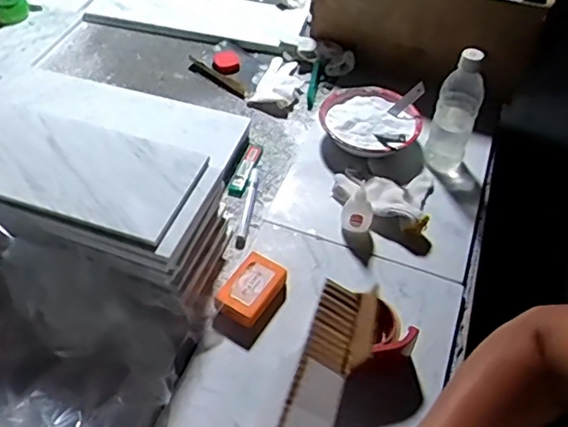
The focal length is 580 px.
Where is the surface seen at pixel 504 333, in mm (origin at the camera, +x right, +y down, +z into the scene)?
(171, 93, 452)

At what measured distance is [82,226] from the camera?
682mm

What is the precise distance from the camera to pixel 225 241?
857 mm

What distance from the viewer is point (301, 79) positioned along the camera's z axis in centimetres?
110.9

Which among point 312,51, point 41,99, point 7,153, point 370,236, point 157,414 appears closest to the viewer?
point 157,414

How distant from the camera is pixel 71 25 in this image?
1218mm

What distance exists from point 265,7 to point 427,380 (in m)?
0.849

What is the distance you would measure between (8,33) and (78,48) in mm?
149

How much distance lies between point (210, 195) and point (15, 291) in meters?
0.266

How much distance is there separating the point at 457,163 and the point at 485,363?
1.912ft

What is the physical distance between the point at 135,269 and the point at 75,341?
0.114 metres

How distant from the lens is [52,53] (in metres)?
1.155

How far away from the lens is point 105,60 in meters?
1.149

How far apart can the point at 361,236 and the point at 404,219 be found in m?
0.069

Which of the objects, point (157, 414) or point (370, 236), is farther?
point (370, 236)

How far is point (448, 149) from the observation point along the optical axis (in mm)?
951

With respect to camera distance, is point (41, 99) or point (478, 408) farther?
point (41, 99)

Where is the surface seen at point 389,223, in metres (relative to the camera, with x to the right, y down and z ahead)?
(0.158, 0.015, 0.869)

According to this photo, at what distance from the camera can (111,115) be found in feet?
3.210

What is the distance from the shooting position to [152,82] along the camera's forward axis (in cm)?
112.2

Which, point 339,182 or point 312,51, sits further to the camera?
point 312,51

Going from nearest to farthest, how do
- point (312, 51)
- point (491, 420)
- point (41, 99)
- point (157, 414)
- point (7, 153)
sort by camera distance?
point (491, 420), point (157, 414), point (7, 153), point (41, 99), point (312, 51)

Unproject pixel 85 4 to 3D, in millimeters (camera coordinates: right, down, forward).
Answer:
(-426, -447, 1248)
